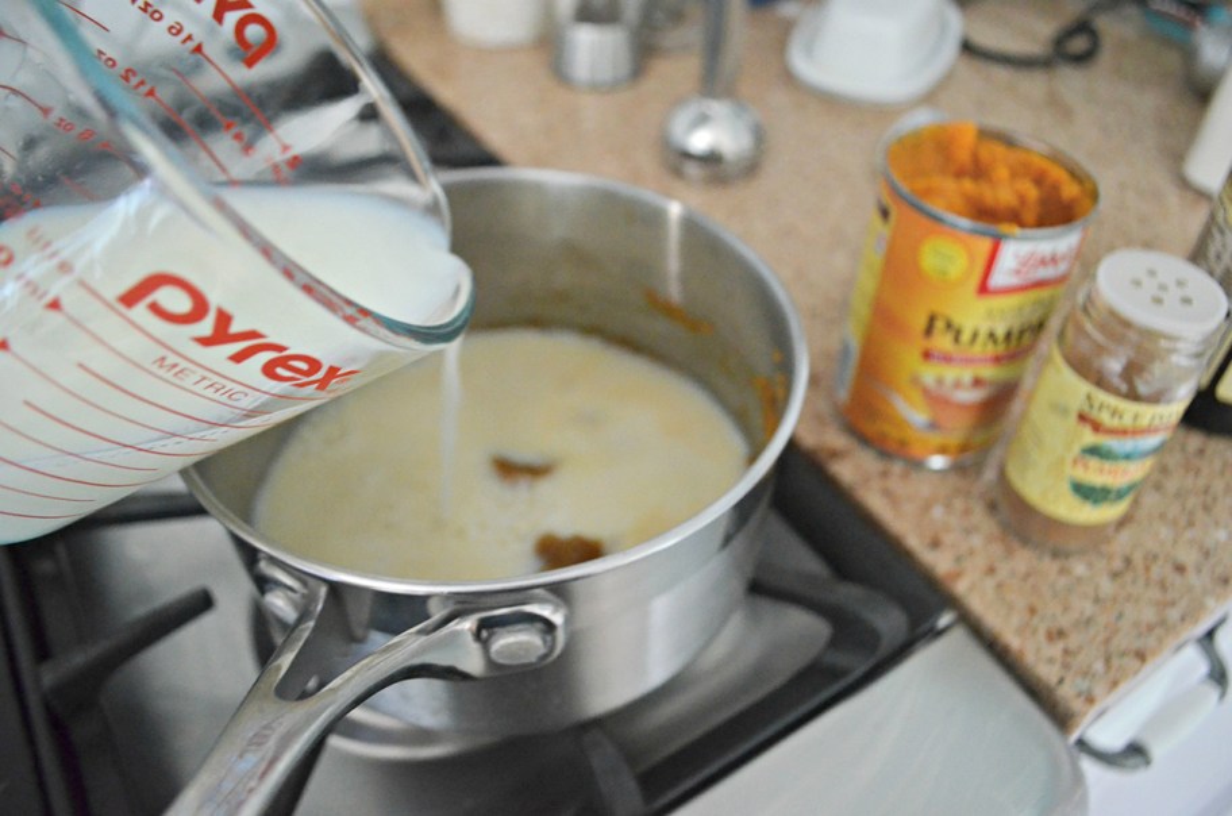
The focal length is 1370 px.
- Need the camera-distance difference: the surface at (401, 522) minus the saucepan rim seen at (619, 557).
Options: 14.8 centimeters | 29.0 centimeters | 57.1 centimeters
- 14.8 centimeters
- Depth ordering question: the surface at (534, 238) in front of the metal canister seen at (951, 310) relative to the camera?
Options: No | Yes
- No
- depth of the spice jar label seen at (1085, 446)
Options: 127.1 centimeters | 43.8 centimeters | 74.6 centimeters
- 43.8 centimeters
- Give me the depth of the surface at (156, 342).
Options: 33.2 centimeters | 68.8 centimeters | 142.7 centimeters | 295.9 centimeters
- 33.2 centimeters
- Length of the straight line joining the surface at (401, 522) and the spice jar label seen at (1085, 446)?
Options: 6.0 centimeters | 25.4 centimeters | 52.5 centimeters | 12.3 centimeters
- 25.4 centimeters
- What's the depth of the surface at (539, 496) in this frame?
Options: 15.3 centimeters | 8.1 centimeters | 28.9 centimeters | 54.6 centimeters
- 54.6 centimeters
- Find the real distance, not the image one, between the saucepan rim seen at (619, 557) and the surface at (156, 342).
Options: 13.7 centimeters | 25.3 centimeters
- 13.7 centimeters
